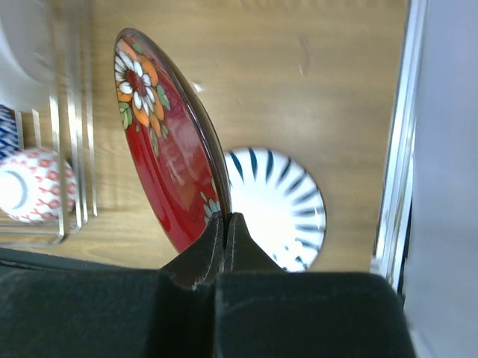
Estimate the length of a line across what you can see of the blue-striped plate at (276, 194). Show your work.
True span ≈ 18.3 cm
Opposite edges: (239, 149), (317, 255)
Span in pixels = sqrt((317 - 239)^2 + (255 - 149)^2) = 132 px
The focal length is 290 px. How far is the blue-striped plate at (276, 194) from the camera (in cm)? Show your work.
Distance = focal length * true span / span in pixels = 290 * 18.3 / 132 = 40.2 cm
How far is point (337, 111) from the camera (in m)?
0.400
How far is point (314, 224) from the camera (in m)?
0.406
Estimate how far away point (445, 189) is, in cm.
34.1
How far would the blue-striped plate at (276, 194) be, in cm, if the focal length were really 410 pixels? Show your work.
Distance = focal length * true span / span in pixels = 410 * 18.3 / 132 = 56.8 cm
